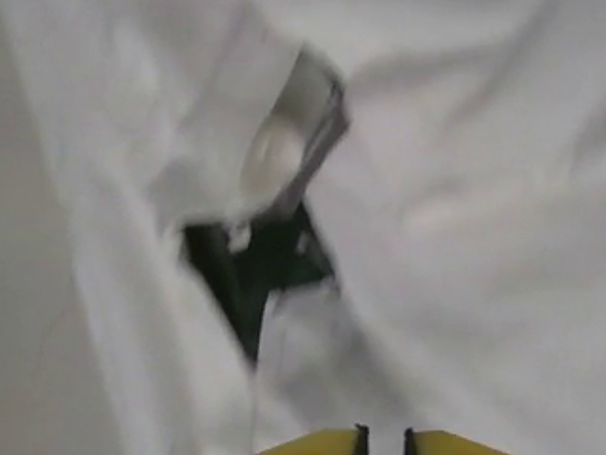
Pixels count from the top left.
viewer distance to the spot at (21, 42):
31.8cm
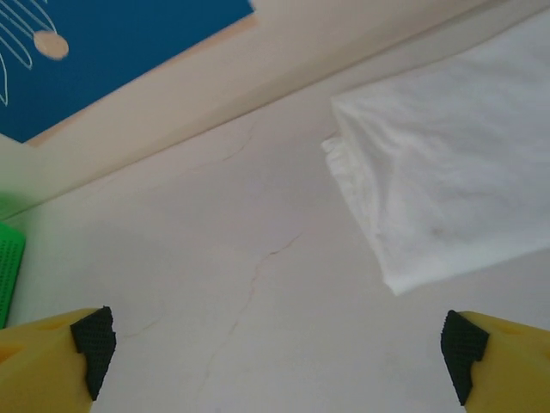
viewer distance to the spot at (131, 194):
56.5cm
